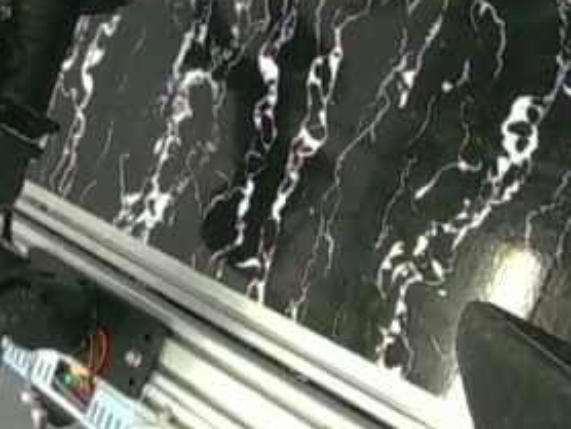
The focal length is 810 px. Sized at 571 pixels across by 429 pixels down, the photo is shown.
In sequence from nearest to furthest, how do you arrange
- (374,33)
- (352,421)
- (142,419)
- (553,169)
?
(553,169) < (352,421) < (374,33) < (142,419)

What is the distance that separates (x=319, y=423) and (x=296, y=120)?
0.753 ft

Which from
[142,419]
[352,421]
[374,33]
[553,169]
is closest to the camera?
[553,169]

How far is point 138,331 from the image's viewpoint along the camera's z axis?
0.679 m

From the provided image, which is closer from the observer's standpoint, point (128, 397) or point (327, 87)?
point (327, 87)

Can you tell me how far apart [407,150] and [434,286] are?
0.320 ft

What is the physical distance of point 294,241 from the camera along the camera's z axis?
612 millimetres

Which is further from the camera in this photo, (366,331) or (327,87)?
(327,87)

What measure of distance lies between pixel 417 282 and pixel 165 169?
0.261 m

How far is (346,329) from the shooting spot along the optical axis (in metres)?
0.575

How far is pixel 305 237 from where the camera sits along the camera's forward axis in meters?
0.608

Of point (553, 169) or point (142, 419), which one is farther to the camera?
point (142, 419)

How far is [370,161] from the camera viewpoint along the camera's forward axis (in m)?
0.587

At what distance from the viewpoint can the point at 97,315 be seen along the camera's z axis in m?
0.709

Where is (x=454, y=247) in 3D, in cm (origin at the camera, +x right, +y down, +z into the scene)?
(11.1, 2.2, 53.9)

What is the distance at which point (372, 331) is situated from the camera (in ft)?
1.848

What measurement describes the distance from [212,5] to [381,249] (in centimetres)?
27.9

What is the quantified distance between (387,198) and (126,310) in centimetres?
25.7

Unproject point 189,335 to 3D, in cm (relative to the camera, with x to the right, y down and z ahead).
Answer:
(-7.8, 9.9, 65.4)

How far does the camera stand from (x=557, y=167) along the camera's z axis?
0.510m

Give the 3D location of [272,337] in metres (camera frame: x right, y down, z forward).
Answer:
(-0.011, 0.093, 0.611)

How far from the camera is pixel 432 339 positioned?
538 mm

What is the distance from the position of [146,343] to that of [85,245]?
0.130 m
